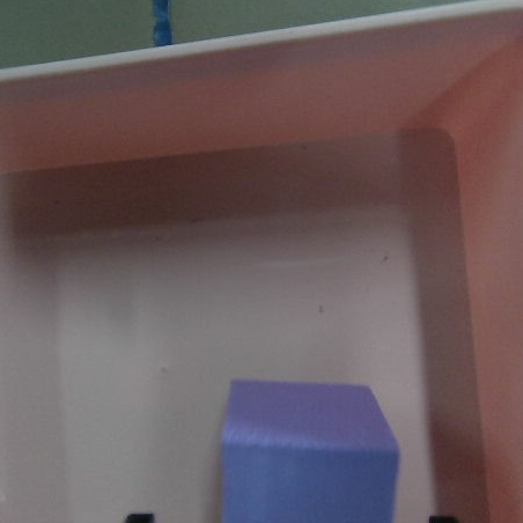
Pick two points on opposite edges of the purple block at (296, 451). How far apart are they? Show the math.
Real size ≈ 6.7 cm
Edge pixels: (222, 451), (397, 451)
Size in the image = 397 − 222 = 175 px
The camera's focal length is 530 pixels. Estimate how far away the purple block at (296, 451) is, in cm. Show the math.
Depth = focal length × real size ÷ size in the image = 530 × 6.7 ÷ 175 = 20.3 cm
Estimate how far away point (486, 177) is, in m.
0.222
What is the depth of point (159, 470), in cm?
27.1
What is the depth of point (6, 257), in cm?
29.2
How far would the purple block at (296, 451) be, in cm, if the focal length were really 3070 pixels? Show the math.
Depth = focal length × real size ÷ size in the image = 3070 × 6.7 ÷ 175 = 117.5 cm
